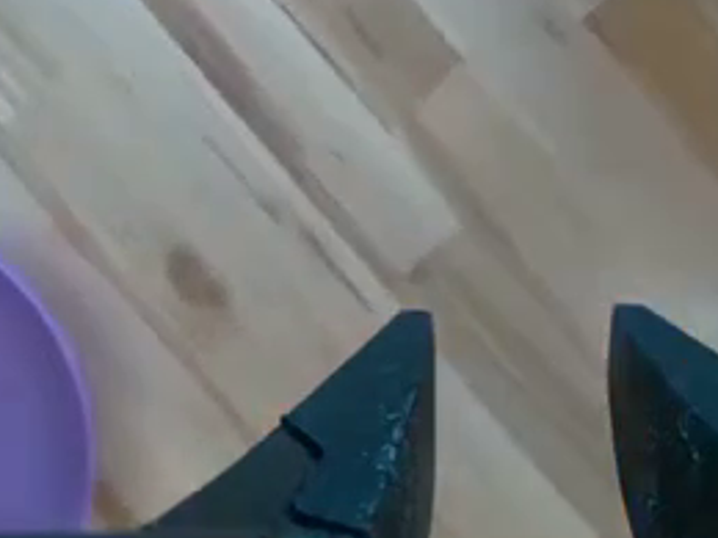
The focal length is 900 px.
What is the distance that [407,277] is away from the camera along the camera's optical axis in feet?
1.241

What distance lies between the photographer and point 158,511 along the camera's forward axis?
43.1cm

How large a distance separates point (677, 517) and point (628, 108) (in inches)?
11.22

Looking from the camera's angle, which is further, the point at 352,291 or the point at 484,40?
the point at 352,291

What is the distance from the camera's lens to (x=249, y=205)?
1.284 feet

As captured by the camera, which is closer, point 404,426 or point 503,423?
point 404,426

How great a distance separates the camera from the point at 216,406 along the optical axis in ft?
1.355

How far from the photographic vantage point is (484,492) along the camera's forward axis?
387 millimetres

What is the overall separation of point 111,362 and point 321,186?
0.130 m

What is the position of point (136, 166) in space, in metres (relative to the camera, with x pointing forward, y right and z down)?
(0.402, -0.097, -0.046)

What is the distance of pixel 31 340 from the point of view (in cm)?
41.9

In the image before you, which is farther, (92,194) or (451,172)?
(92,194)

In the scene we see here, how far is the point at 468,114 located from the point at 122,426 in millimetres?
214

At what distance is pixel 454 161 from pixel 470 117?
1.9 centimetres

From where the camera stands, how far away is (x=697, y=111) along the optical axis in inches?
13.18

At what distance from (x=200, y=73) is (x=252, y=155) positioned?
42 mm

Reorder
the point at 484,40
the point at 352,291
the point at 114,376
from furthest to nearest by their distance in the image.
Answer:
the point at 114,376 → the point at 352,291 → the point at 484,40

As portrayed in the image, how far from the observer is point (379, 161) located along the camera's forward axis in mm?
372

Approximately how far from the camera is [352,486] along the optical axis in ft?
0.213

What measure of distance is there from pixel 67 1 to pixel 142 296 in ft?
0.441

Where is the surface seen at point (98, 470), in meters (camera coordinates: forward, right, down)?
(0.432, -0.119, 0.092)

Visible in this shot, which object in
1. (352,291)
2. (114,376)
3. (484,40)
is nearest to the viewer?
(484,40)

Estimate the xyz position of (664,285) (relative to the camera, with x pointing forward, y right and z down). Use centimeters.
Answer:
(35.1, 12.3, 0.7)
